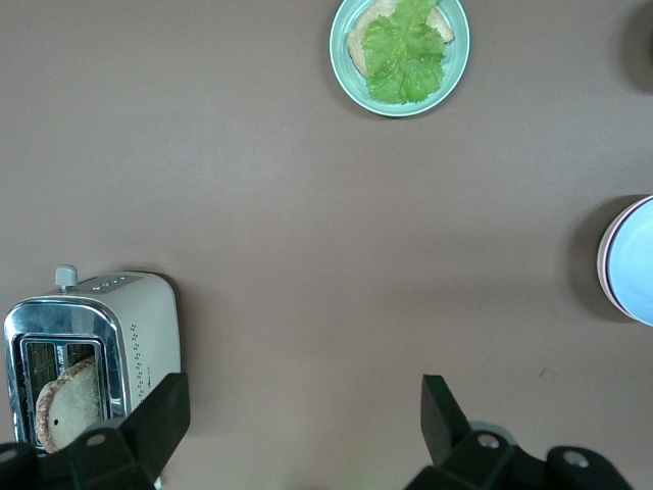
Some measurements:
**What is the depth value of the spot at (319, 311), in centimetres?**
Around 64.7 cm.

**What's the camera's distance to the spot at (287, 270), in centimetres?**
Around 64.0 cm.

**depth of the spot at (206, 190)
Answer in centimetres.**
Around 62.8 cm.

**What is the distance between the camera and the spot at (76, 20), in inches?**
Around 23.6 in.

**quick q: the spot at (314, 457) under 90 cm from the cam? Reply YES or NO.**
YES.

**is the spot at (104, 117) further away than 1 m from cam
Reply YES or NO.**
NO.

